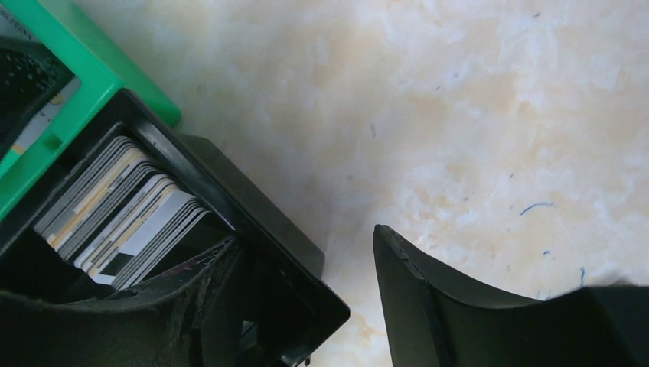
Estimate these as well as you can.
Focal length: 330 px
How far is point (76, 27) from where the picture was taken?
14.4 centimeters

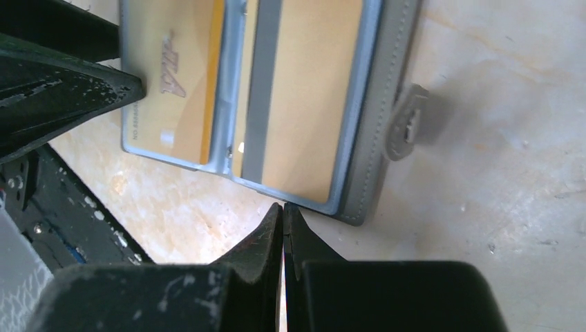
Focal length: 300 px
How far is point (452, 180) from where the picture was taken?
11.8 centimeters

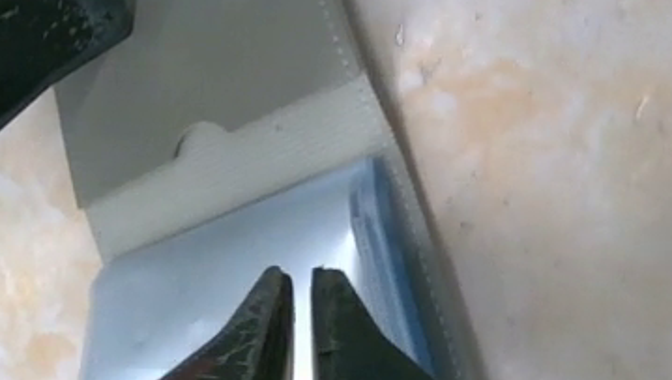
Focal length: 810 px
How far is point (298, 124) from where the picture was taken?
20.3 centimeters

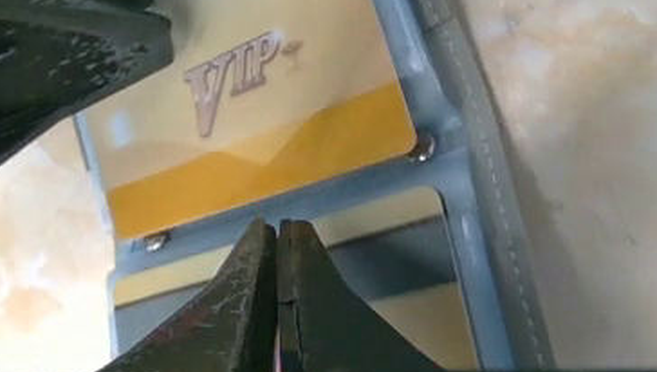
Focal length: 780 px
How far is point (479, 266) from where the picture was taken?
14.1 centimeters

